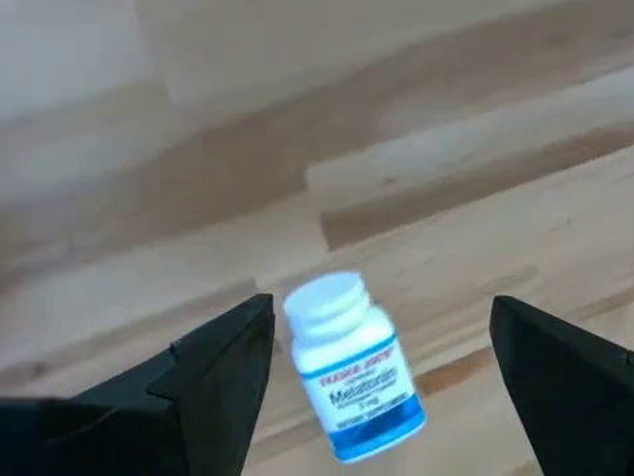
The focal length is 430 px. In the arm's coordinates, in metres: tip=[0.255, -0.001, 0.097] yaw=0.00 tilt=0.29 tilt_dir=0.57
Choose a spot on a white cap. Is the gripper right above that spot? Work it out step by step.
White cap: pixel (321, 306)
Spot straight below the gripper: (319, 238)
Error right in the picture: about -0.003 m
Error up in the picture: about -0.028 m
Picture right, in the arm's axes = (cos(yaw), sin(yaw)) = (cos(0.00), sin(0.00)) = (1.000, 0.000)
Picture up, in the arm's axes = (-sin(yaw), cos(yaw)) = (0.000, 1.000)
Move = error right * picture right + error up * picture up = -0.003 * (1.000, 0.000) + (-0.028) * (0.000, 1.000) = (-0.003, -0.028) m
Target = tip + move = (0.255, -0.001) + (-0.003, -0.028) = (0.252, -0.029) m
Length of the move = sqrt((-0.003)^2 + (-0.028)^2) = 0.028 m
Lined up (within 0.02 m)? 0.028 >= 0.02, so no
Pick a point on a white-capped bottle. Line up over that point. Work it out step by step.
White-capped bottle: pixel (348, 357)
Spot straight below the gripper: (319, 238)
Error right in the picture: about 0.007 m
Error up in the picture: about -0.048 m
Picture right, in the arm's axes = (cos(yaw), sin(yaw)) = (cos(0.00), sin(0.00)) = (1.000, 0.000)
Picture up, in the arm's axes = (-sin(yaw), cos(yaw)) = (0.000, 1.000)
Move = error right * picture right + error up * picture up = 0.007 * (1.000, 0.000) + (-0.048) * (0.000, 1.000) = (0.007, -0.048) m
Target = tip + move = (0.255, -0.001) + (0.007, -0.048) = (0.262, -0.049) m
Length of the move = sqrt(0.007^2 + (-0.048)^2) = 0.049 m
Lined up before the move (within 0.02 m)? 0.049 >= 0.02, so no
